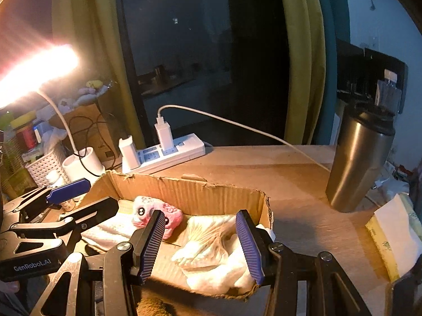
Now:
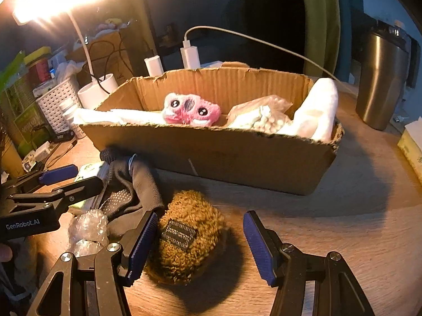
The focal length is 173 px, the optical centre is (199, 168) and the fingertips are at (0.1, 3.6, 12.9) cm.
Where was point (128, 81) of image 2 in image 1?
[103, 175]
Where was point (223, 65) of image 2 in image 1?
[182, 177]
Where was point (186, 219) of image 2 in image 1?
out of view
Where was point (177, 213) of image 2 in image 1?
[143, 315]
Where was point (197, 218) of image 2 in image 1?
out of view
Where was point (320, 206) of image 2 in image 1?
[254, 310]
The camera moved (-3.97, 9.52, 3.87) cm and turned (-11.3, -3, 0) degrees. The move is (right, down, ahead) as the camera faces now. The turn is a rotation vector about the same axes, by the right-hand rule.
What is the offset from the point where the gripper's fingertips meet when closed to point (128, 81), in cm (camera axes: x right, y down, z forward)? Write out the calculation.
Match in image 1: (103, 175)
Lens distortion: too large to triangulate
Depth by eye ≈ 23.1 cm
Right of the camera ≈ -11.2 cm
Down from the camera ≈ -13.6 cm
From the fingertips = (right, down, depth) − fingertips = (-11.2, -13.6, 23.1) − (0.1, 3.6, 12.9) = (-11.3, -17.2, 10.2) cm
Between the fingers? no
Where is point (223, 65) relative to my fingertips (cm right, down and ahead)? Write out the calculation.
Match in image 1: (182, 177)
Lens distortion: too large to triangulate
Depth by eye ≈ 18.6 cm
Right of the camera ≈ 2.9 cm
Down from the camera ≈ -12.8 cm
From the fingertips = (right, down, depth) − fingertips = (2.9, -12.8, 18.6) − (0.1, 3.6, 12.9) = (2.8, -16.4, 5.7) cm
Between the fingers? no
